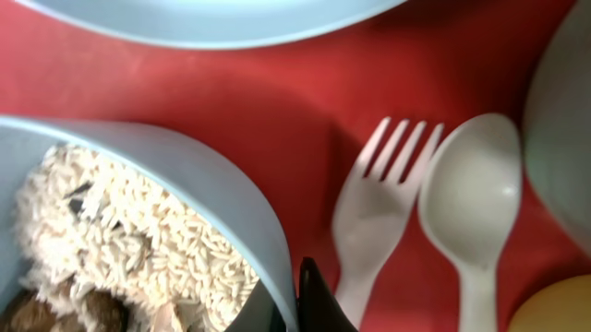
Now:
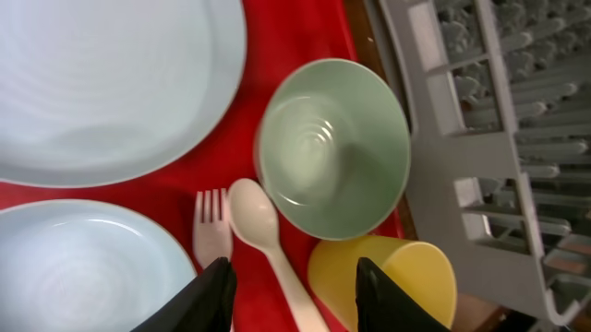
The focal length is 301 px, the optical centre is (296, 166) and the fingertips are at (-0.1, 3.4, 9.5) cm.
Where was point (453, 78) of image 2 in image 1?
out of view
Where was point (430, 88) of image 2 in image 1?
out of view
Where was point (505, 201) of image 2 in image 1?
out of view
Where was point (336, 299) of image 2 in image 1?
out of view
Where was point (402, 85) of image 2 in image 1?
out of view
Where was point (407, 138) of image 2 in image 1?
out of view
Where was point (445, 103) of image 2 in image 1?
out of view
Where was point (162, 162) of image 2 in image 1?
[326, 22]
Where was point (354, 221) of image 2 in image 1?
out of view
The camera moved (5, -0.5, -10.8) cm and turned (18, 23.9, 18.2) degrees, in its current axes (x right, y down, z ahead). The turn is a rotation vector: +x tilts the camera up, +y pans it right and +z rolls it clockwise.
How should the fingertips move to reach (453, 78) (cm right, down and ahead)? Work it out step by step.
Match in image 1: out of view, so can't triangulate
Depth ≈ 21.8 cm
Right of the camera ≈ 11.6 cm
Down from the camera ≈ -6.5 cm
Offset = (right, down, depth) - fingertips = (11.6, -6.5, 21.8) - (-0.1, 3.4, 9.5) = (11.7, -9.9, 12.3) cm
If I closed now, would that point be between the fingertips? no
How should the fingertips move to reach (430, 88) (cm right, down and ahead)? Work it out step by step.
Match in image 1: out of view, so can't triangulate
Depth ≈ 22.8 cm
Right of the camera ≈ 10.3 cm
Down from the camera ≈ -6.0 cm
Offset = (right, down, depth) - fingertips = (10.3, -6.0, 22.8) - (-0.1, 3.4, 9.5) = (10.4, -9.4, 13.3) cm
If I closed now, would that point be between the fingertips? no
